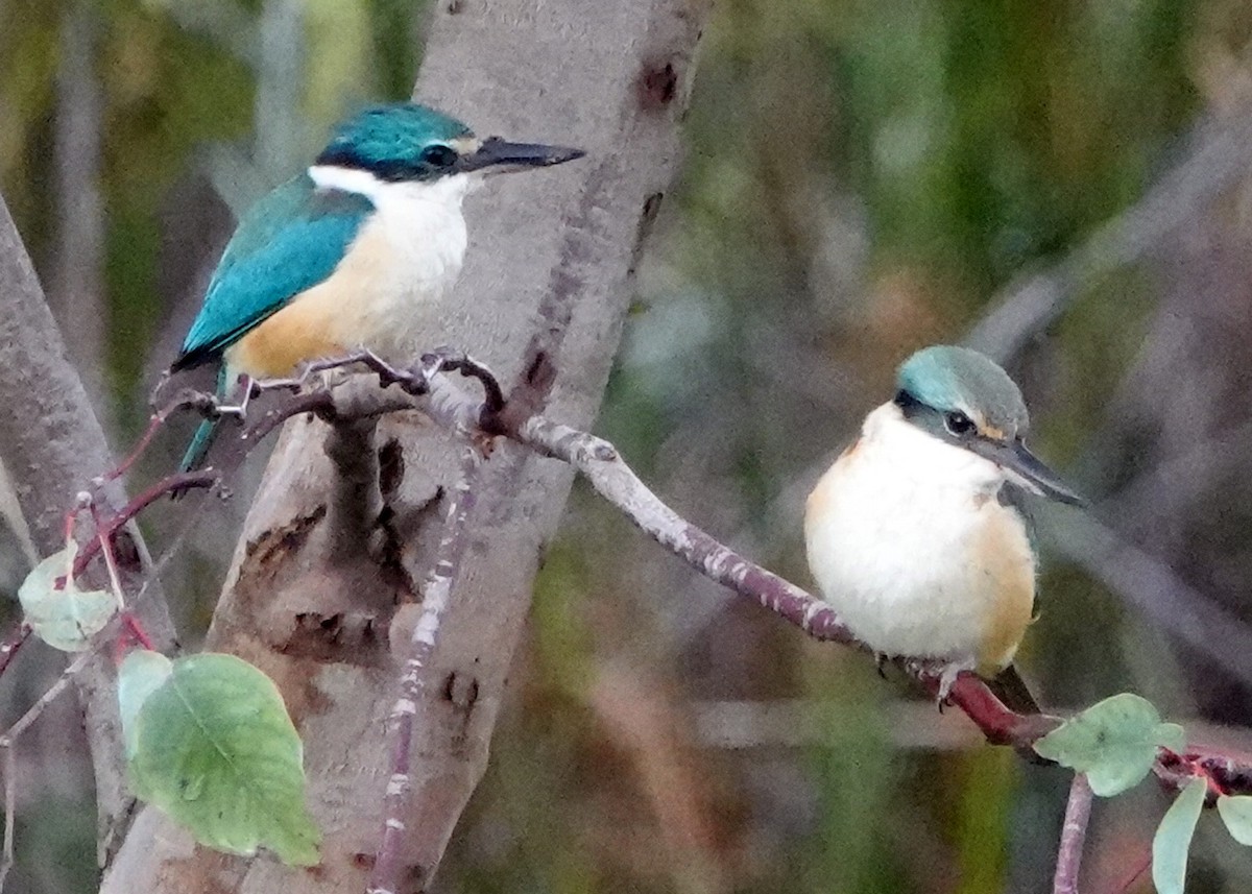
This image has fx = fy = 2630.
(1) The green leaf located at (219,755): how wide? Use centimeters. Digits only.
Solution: 5.9
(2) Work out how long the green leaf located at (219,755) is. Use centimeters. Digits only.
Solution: 9.8
